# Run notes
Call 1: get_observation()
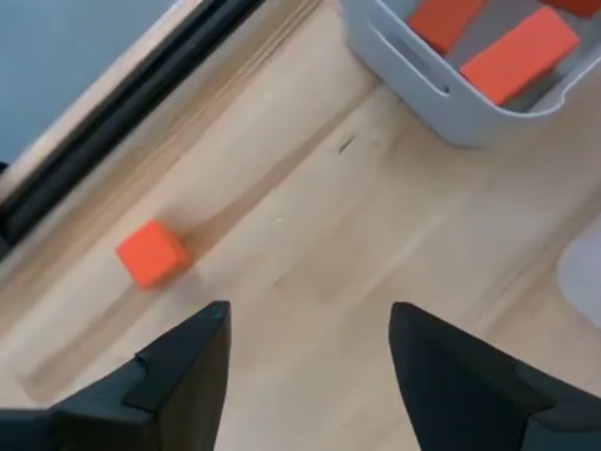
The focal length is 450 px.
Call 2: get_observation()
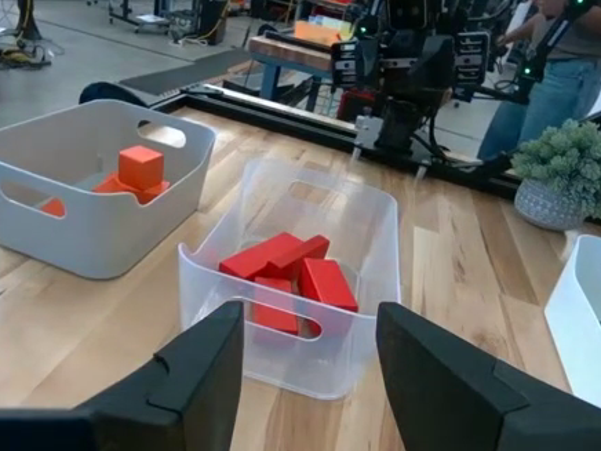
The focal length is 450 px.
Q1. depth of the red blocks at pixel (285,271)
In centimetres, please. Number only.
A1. 38.2

